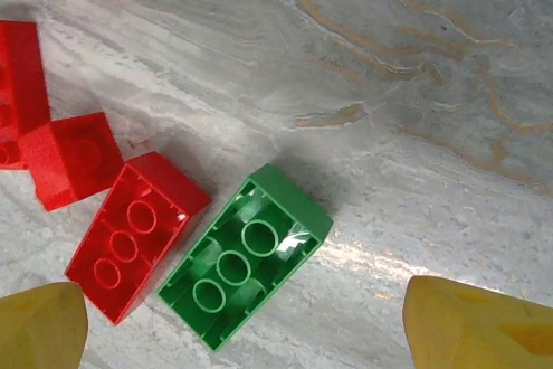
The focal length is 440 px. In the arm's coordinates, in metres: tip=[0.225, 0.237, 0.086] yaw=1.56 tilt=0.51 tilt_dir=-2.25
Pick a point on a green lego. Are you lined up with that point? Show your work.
Green lego: at (269, 227)
Spot straight below the gripper: (310, 224)
Error right in the image: about -0.013 m
Error up in the image: about -0.002 m
Image right, in the arm's axes = (cos(yaw), sin(yaw)) = (cos(1.56), sin(1.56)) = (0.011, 1.000)
Image up, in the arm's axes = (-sin(yaw), cos(yaw)) = (-1.000, 0.011)
Move = error right * image right + error up * image up = -0.013 * (0.011, 1.000) + (-0.002) * (-1.000, 0.011) = (0.002, -0.013) m
Target = tip + move = (0.225, 0.237) + (0.002, -0.013) = (0.227, 0.224) m
Distance to move = sqrt(0.002^2 + (-0.013)^2) = 0.013 m
Lined up (within 0.02 m)? 0.013 < 0.02, so yes
